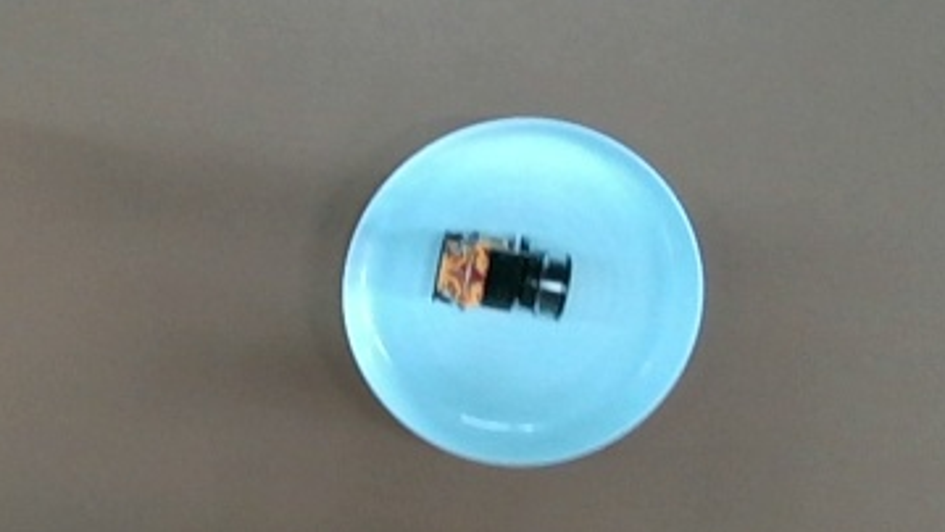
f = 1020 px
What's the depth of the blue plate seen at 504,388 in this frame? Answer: Roughly 541 mm
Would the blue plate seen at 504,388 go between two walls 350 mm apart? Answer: Yep
